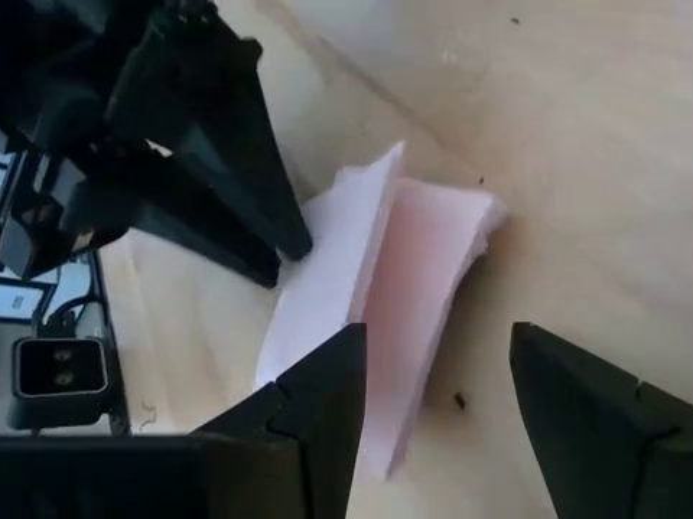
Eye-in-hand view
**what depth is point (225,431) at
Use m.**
0.062 m

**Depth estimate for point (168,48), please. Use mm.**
154 mm

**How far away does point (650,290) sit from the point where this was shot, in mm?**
95 mm

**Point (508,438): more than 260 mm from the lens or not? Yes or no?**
no

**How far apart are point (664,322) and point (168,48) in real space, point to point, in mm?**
159 mm

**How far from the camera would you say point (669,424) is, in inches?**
2.2 in

